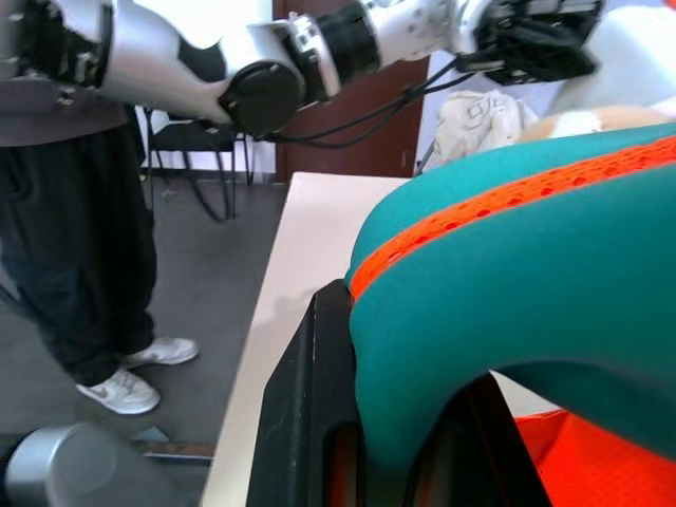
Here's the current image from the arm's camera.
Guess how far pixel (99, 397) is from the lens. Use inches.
46.5 inches
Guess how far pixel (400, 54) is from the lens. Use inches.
13.3 inches
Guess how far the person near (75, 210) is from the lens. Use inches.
34.7 inches
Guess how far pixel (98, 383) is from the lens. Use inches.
46.2 inches
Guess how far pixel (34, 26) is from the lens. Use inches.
9.3 inches
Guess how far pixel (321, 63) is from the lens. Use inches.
12.6 inches
